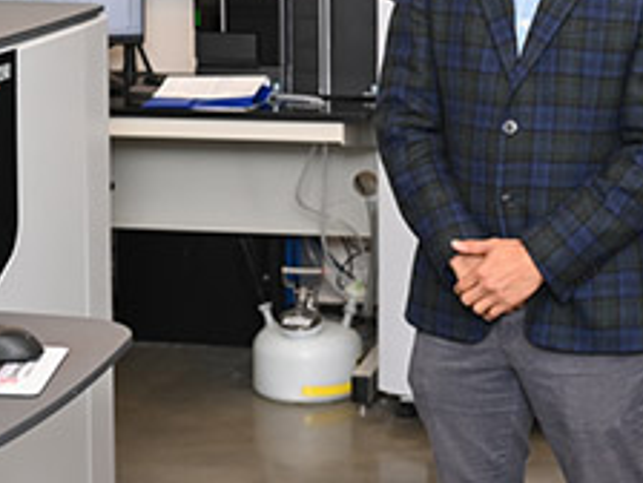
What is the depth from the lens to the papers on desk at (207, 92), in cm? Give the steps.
Edge pixels: (152, 93), (271, 92)
True span parallel to the image plane ~ 30.5 cm
Span in pixels = sqrt((271 - 152)**2 + (93 - 92)**2) = 119 px
Focal length ~ 1800 px
Depth = focal length * true span / span in pixels = 1800 * 30.5 / 119 = 461.3 cm
